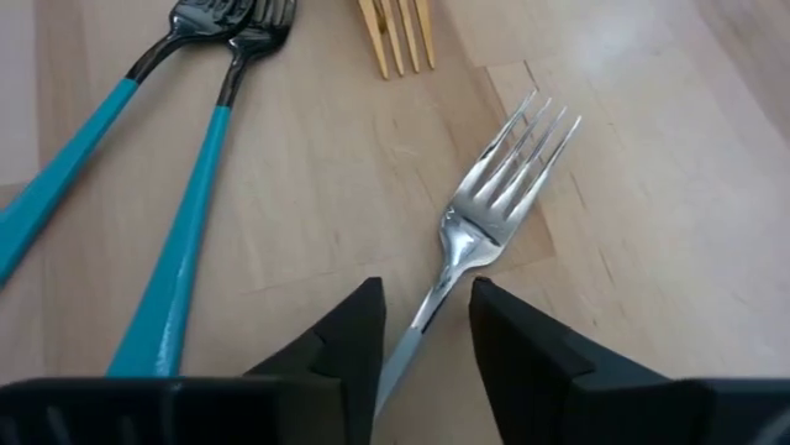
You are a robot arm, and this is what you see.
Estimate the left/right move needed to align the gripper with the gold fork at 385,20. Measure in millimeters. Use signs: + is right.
-13

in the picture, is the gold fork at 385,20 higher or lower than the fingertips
Higher.

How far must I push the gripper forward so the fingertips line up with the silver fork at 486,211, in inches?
0.7

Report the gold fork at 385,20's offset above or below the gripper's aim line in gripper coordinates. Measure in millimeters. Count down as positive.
-73

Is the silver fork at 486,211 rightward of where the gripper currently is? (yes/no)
Yes.

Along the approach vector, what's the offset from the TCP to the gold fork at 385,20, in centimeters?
5.2

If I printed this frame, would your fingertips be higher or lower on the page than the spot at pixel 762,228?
Lower.

